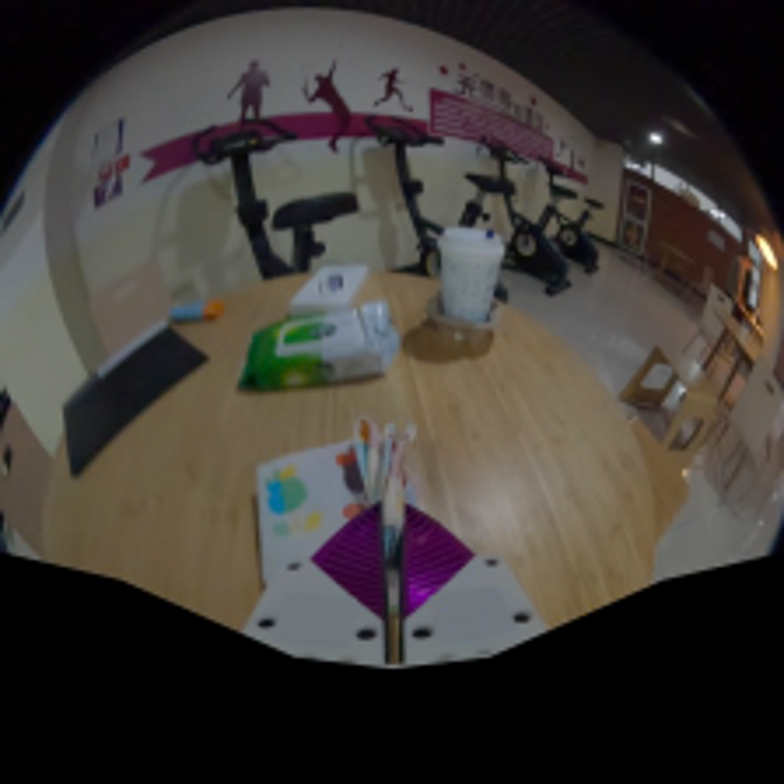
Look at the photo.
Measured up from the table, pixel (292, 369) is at 1.0 inches.
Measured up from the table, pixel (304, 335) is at 1.6 inches.
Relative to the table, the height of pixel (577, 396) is 0.0 inches.
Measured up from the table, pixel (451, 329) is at 1.1 inches.
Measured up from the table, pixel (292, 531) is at 1.2 inches.
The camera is 9.7 inches above the table.
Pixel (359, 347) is 1.5 inches above the table.
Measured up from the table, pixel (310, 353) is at 1.5 inches.
